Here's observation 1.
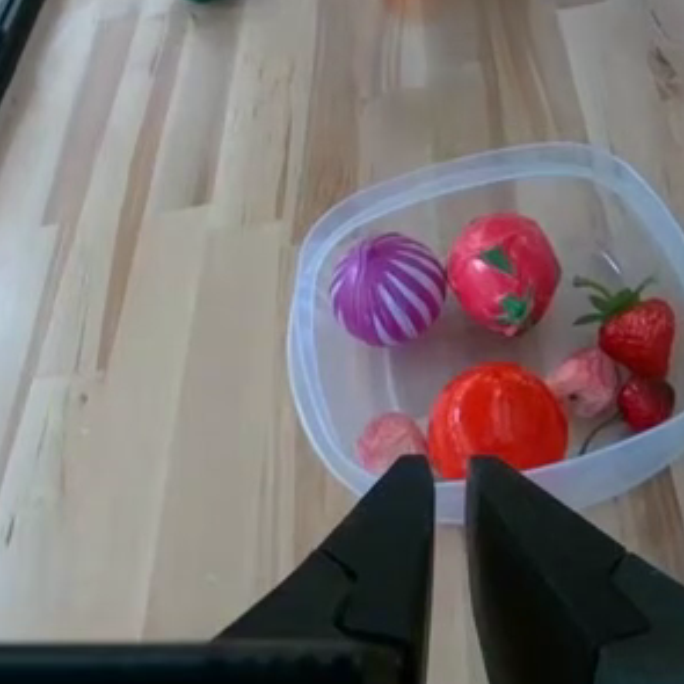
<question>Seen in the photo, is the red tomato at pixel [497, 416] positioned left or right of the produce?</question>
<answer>right</answer>
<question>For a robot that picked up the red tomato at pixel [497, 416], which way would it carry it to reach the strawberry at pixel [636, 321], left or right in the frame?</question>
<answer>right</answer>
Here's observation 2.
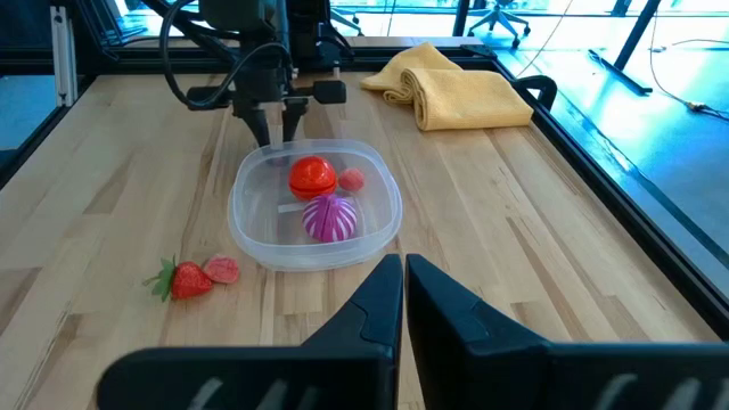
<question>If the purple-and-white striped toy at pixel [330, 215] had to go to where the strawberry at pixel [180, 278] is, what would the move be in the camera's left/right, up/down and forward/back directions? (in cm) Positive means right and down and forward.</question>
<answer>-12.9, 5.5, -5.8</answer>
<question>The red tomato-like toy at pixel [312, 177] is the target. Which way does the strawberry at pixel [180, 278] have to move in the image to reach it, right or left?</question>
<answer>right</answer>
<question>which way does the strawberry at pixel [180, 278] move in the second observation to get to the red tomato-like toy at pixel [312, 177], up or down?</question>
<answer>up</answer>
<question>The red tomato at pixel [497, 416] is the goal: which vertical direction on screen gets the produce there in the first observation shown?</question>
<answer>down</answer>
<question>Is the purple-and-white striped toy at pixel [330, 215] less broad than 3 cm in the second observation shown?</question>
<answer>Nope.</answer>
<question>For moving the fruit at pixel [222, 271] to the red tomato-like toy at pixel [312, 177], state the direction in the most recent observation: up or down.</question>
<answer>up</answer>
